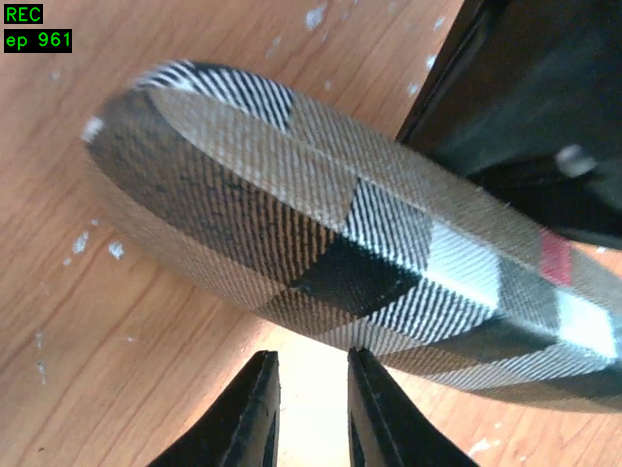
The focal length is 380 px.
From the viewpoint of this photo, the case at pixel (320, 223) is 6 centimetres away.
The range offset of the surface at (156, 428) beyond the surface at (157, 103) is 6 centimetres.
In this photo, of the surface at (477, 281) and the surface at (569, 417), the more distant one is the surface at (569, 417).
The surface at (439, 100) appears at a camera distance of 8 centimetres.
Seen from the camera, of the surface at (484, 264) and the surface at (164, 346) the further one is the surface at (164, 346).
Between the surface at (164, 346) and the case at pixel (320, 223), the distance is 8 centimetres.
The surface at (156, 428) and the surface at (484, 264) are 10 centimetres apart.
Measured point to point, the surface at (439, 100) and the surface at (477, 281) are 4 centimetres apart.
